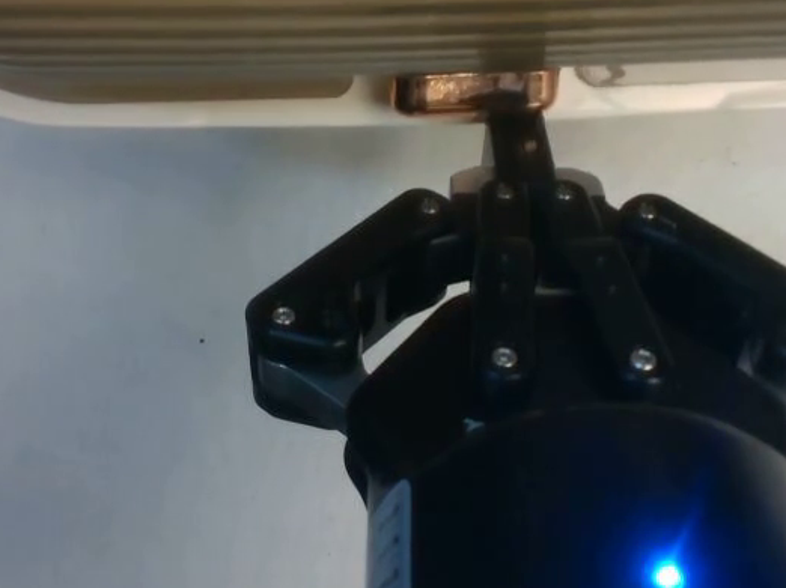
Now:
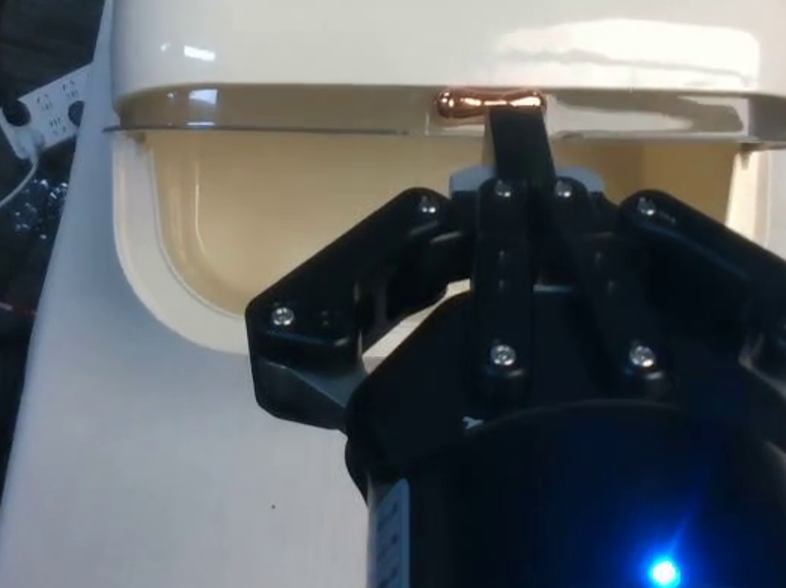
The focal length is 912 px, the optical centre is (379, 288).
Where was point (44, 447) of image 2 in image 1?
out of view
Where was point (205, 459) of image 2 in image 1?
[88, 272]
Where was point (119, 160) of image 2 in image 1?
out of view
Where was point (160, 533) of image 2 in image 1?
[35, 377]
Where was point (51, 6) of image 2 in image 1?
out of view
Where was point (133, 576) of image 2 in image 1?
[5, 435]
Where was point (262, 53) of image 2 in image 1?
out of view
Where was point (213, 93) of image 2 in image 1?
out of view
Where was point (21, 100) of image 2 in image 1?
out of view
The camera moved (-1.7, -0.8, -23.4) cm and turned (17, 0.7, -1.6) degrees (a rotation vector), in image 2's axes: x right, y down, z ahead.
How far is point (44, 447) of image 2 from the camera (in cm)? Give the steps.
Match in image 1: out of view, so can't triangulate
Depth ≈ 62.4 cm
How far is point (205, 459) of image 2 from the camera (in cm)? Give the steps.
Match in image 1: (88, 272)
Lens distortion: small
Without the rotation = (88, 272) rotated by (-17, -0.7, 1.6) degrees = (61, 541)
Disparity in x = 61 − 205 = -144 px
Pixels from centre = 61 − 379 = -318 px
Depth = (focal length × move right − pixels from centre × move ahead) ÷ disparity = (912 × (-1.7) − (-318) × (-23.4)) ÷ (-144) = (-1550.4 − 7441.2) ÷ (-144) = -8991.6 ÷ (-144) = 62.4 cm
